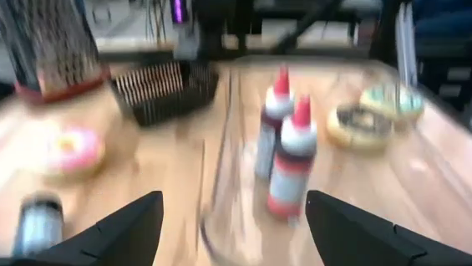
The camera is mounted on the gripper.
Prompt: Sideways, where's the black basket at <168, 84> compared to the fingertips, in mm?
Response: left 88

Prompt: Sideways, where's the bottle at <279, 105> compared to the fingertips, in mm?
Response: right 52

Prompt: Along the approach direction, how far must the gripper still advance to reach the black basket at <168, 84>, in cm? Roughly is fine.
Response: 39

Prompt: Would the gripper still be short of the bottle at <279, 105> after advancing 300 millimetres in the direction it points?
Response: no

